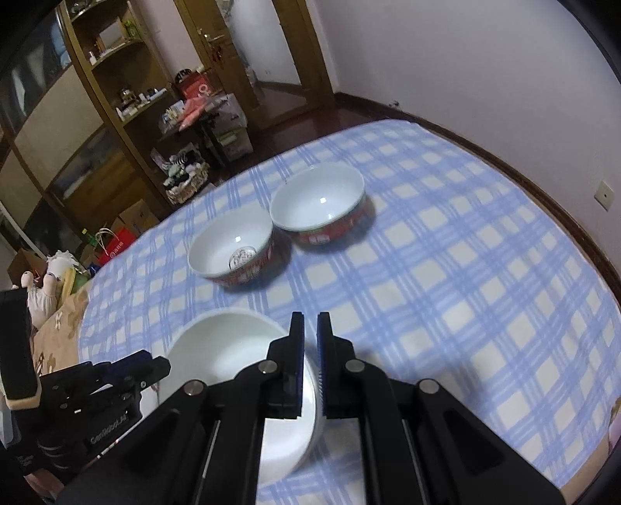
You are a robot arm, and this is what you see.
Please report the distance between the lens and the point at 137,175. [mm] Around 1083 millimeters
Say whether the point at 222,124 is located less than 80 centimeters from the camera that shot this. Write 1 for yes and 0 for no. 0
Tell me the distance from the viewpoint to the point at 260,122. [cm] Around 175 centimeters
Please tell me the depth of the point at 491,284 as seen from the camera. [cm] Around 19 centimeters
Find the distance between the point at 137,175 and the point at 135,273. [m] Around 1.10 meters
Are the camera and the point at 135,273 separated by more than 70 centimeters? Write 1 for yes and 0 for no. 0
